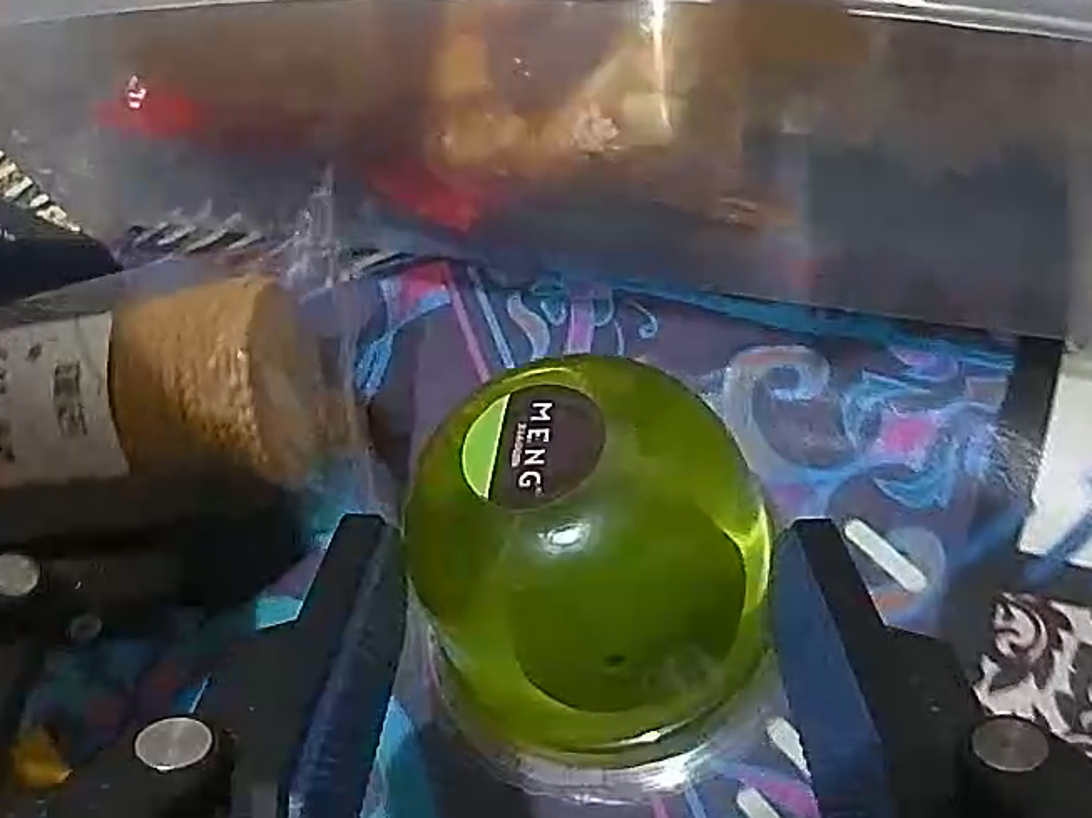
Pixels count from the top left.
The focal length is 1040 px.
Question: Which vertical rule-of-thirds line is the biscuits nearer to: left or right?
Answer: Left

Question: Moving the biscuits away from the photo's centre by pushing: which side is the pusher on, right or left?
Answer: Right

